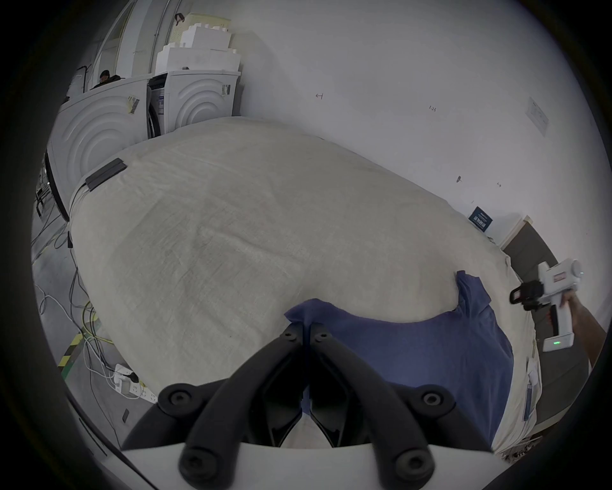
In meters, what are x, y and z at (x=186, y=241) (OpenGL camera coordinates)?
(-0.197, 0.006, -0.254)

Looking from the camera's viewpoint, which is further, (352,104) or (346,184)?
(352,104)

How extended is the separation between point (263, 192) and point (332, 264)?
8.95 inches

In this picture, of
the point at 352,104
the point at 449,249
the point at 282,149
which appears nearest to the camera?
the point at 449,249

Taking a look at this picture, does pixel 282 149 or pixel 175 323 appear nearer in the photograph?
pixel 175 323

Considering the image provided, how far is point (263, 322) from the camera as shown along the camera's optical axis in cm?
21.0

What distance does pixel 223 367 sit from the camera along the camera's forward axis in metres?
0.16

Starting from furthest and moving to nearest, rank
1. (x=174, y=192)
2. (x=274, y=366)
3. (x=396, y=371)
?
(x=174, y=192), (x=396, y=371), (x=274, y=366)

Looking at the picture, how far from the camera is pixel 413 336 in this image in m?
0.24

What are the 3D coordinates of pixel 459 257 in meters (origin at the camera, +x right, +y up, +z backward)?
(0.502, -0.039, -0.454)

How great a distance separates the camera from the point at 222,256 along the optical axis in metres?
0.26

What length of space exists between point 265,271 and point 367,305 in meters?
0.17

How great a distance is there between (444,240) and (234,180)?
0.66 m

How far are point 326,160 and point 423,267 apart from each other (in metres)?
0.50

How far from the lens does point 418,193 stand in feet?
2.46

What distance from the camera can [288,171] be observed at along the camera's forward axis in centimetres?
49.0

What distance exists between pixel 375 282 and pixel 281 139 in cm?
71.2

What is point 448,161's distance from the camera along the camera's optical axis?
76.2 centimetres

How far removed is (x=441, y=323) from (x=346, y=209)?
0.33m

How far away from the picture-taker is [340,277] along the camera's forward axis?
29.0 cm

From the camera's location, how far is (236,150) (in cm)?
52.5

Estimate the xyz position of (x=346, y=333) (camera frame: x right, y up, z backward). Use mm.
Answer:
(52, -115, -216)

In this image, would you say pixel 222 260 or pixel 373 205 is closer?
pixel 222 260
